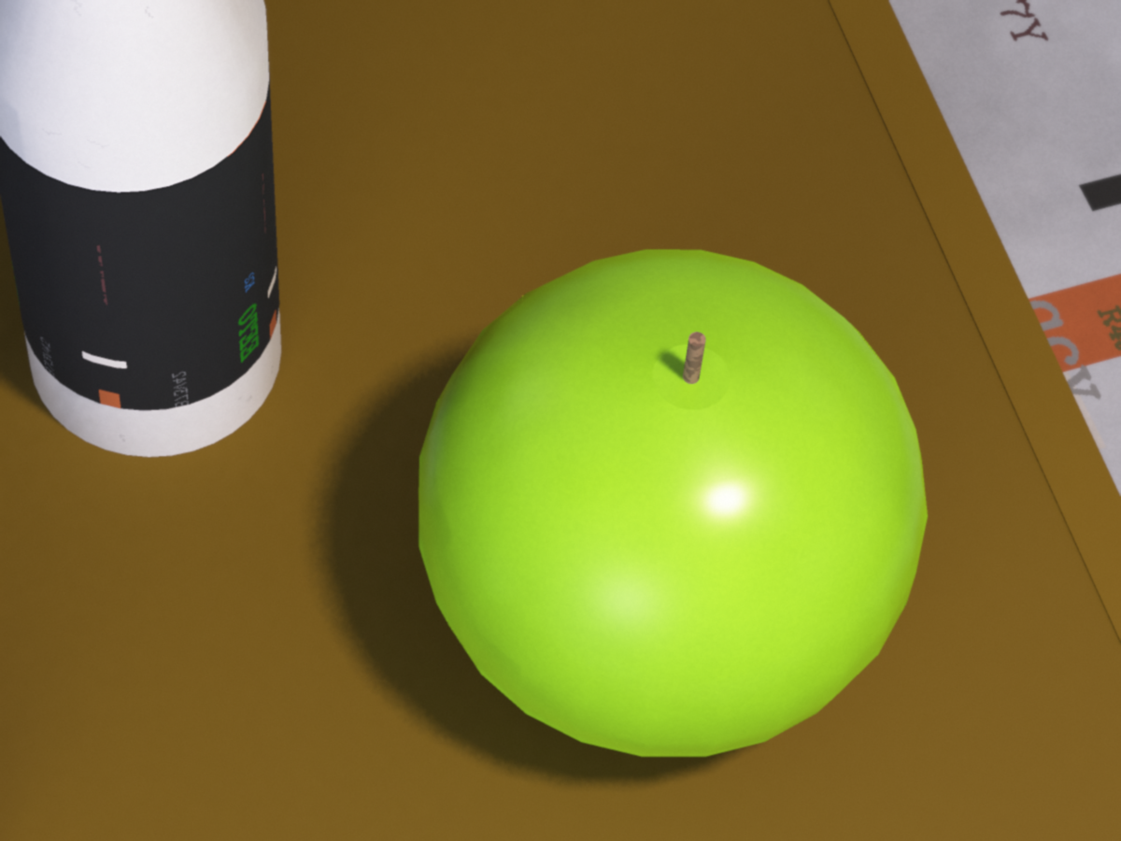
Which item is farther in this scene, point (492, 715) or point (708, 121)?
point (708, 121)

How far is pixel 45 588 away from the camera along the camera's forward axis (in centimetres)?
51.9

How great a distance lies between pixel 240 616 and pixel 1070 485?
0.473 feet

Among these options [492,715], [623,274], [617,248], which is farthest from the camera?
[617,248]

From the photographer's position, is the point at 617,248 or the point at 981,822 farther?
the point at 617,248

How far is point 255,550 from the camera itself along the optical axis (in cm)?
52.4

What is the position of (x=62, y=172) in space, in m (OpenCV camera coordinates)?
(-0.074, -0.037, 0.466)

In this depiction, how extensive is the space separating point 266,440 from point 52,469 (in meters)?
0.04

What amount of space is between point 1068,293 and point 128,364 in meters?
0.38

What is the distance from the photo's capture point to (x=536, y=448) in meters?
0.46

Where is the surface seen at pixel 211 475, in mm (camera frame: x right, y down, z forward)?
(-59, 9, 532)

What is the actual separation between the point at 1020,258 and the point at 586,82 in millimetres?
276

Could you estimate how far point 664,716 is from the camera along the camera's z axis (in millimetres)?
466

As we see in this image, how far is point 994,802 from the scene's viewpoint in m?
0.51

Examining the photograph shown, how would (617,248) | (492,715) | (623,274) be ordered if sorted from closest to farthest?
(623,274), (492,715), (617,248)

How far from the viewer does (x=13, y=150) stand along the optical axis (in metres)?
0.47

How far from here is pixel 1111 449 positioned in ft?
2.62

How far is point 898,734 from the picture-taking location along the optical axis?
51.2 cm

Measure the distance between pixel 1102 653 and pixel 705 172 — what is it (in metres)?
0.12

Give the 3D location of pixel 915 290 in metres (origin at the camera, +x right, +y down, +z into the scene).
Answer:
(0.063, -0.023, 0.559)

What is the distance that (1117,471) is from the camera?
31.32 inches

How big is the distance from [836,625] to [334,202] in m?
0.15
